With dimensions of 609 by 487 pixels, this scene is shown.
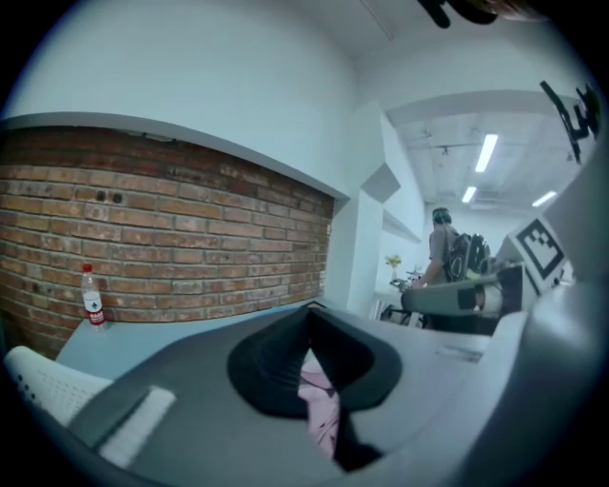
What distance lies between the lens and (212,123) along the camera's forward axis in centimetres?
33.4

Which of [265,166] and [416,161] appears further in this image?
[416,161]

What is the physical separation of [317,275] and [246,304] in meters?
0.464

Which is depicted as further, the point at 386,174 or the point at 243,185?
the point at 386,174

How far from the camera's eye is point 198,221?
0.457 metres

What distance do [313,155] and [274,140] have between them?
212mm

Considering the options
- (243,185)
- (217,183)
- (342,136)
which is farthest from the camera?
(342,136)

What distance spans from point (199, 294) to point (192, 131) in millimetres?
570

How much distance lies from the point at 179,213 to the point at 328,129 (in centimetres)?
82.1

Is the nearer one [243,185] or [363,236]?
[243,185]

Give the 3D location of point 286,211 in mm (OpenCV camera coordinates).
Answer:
(-93, -131, 717)

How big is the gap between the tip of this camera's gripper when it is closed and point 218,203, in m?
0.553

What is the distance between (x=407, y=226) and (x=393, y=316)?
5.100ft

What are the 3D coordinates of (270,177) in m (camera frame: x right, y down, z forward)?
(-0.163, -0.283, 0.639)

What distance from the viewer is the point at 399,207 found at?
5.222ft

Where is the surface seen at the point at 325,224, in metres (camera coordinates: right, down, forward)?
(0.133, -0.087, 0.919)

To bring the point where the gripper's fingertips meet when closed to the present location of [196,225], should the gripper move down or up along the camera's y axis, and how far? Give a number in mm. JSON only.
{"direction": "up", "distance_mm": 96}

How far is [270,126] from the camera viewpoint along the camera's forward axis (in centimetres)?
46.9

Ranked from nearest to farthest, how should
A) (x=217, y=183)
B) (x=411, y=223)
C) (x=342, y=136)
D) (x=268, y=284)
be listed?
1. (x=217, y=183)
2. (x=268, y=284)
3. (x=342, y=136)
4. (x=411, y=223)

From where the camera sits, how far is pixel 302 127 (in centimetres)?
56.7

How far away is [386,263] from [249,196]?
1.404 meters

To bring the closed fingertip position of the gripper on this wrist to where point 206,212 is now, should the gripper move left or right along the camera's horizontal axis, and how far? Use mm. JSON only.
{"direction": "left", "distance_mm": 379}

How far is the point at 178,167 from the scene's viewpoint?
0.384 metres

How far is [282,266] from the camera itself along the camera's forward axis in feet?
2.364

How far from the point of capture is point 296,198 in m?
0.750

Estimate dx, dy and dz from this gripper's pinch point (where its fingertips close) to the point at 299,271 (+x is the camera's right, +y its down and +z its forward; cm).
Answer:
(-4.2, 13.9, 68.7)

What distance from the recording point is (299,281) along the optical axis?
0.802 metres
